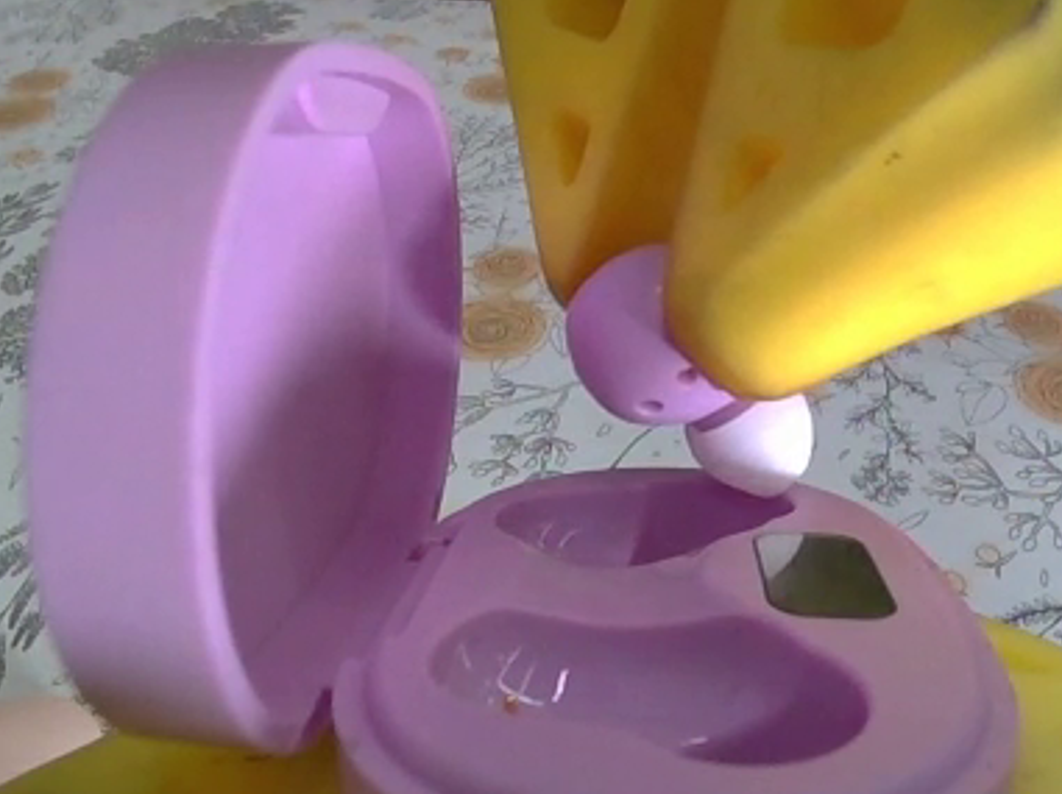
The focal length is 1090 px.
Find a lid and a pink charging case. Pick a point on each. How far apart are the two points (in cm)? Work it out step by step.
Lid: at (246, 360), depth: about 7.0 cm
Pink charging case: at (648, 709), depth: about 6.4 cm
Offset in the image plane: about 3.3 cm
Depth offset = 7.0 - 6.4 = 0.6 cm
Straight-line distance = sqrt(offset in the image plane^2 + depth offset^2) = sqrt(3.3^2 + 0.6^2) = 3.4 cm
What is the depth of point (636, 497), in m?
0.094
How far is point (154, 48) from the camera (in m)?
0.602
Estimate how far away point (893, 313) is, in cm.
8.4
